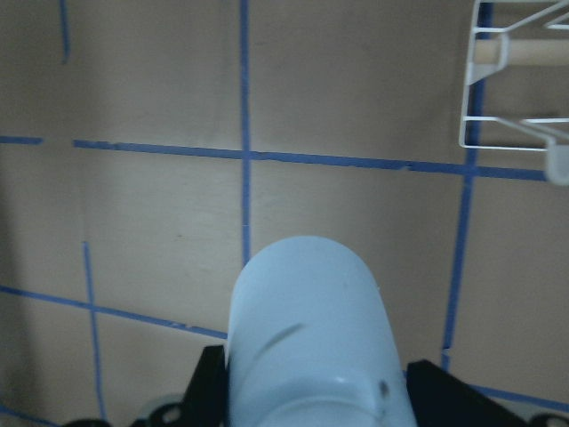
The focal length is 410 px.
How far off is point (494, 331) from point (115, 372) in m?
0.529

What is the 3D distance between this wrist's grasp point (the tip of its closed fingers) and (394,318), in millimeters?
331

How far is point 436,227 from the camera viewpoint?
0.429 m

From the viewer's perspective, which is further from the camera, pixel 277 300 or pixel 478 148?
pixel 478 148

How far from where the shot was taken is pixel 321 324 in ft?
0.422

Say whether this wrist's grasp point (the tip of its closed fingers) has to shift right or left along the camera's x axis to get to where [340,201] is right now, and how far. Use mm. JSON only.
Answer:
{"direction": "right", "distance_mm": 48}

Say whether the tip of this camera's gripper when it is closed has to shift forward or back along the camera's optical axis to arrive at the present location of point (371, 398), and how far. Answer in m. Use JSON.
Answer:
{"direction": "back", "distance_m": 0.048}

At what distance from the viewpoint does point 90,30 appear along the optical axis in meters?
0.506

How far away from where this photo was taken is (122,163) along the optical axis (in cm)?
53.5

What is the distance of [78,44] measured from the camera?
0.516 meters

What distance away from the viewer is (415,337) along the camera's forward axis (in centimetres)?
46.3

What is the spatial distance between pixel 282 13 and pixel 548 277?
1.237 ft

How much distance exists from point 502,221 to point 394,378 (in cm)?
34.2

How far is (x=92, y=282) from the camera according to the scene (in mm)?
599

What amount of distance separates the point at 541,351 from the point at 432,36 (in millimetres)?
335

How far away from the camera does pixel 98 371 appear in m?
0.637

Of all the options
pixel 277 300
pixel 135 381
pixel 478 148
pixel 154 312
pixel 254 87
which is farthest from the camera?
pixel 135 381

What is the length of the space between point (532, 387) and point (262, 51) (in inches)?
18.04

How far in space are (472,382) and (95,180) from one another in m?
0.525

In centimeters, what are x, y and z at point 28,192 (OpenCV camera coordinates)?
(-37.4, -3.0, 59.9)

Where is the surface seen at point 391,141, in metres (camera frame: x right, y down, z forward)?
(0.108, -0.074, 0.425)

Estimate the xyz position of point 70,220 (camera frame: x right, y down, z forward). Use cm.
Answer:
(-30.6, 0.9, 58.6)

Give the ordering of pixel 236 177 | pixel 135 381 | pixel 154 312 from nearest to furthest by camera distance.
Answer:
pixel 236 177, pixel 154 312, pixel 135 381

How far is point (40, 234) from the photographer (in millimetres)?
611

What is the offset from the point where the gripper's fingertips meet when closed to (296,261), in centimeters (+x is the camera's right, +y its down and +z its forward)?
(-0.8, -3.9, 0.2)

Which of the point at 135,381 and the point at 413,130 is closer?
the point at 413,130

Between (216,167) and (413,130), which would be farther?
(216,167)
